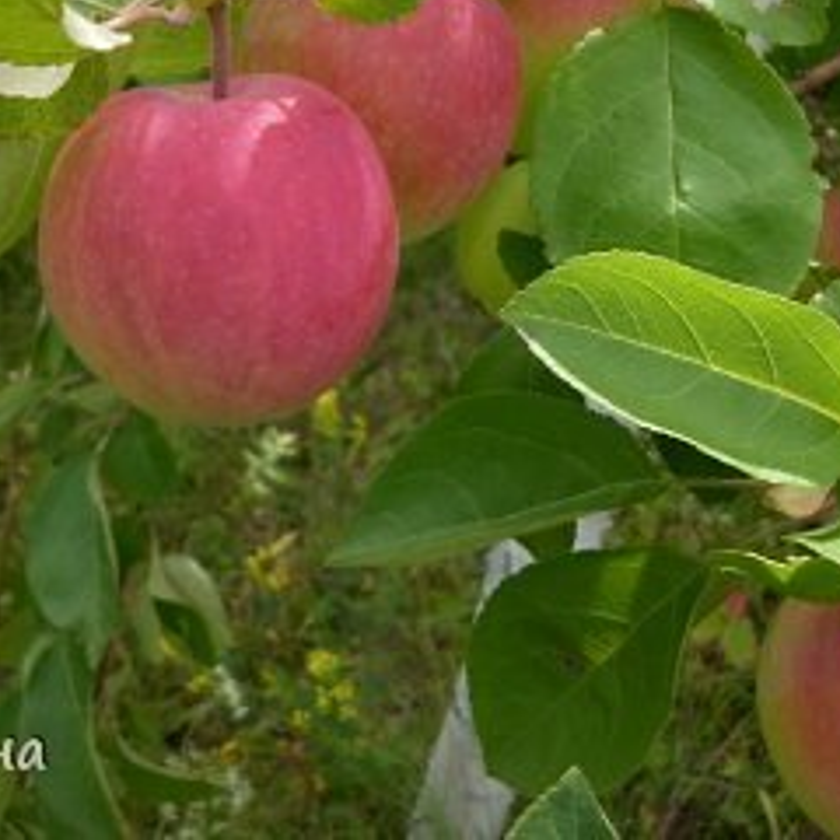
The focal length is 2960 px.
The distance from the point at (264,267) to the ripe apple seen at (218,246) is 0.9 centimeters.
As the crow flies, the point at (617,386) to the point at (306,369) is 5.8 centimeters.
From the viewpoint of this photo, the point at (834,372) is 50.7 centimeters away.
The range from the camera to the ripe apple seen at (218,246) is 49.8 centimeters.
